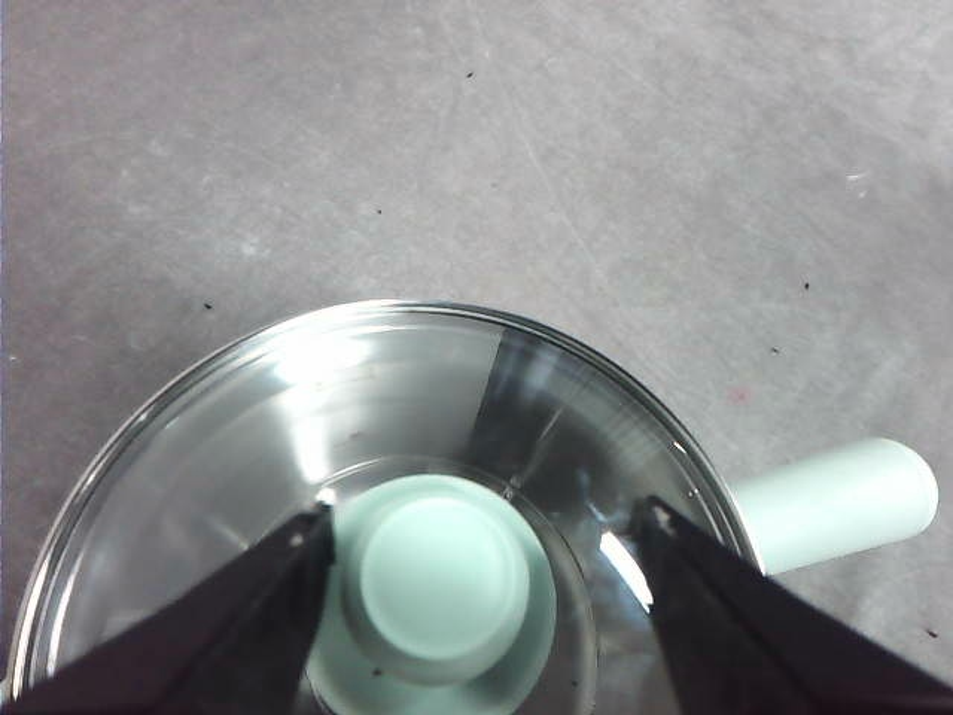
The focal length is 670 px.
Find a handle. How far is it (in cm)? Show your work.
Location: (837, 504)
Edges: (824, 453), (852, 553)
Span in the image = sqrt((852 - 824)^2 + (553 - 453)^2) = 104 px
True span ≈ 3.1 cm
Depth = focal length * true span / span in the image = 670 * 3.1 / 104 = 20.0 cm
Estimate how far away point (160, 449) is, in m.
0.160
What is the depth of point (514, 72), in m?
0.442
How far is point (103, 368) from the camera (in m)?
0.312
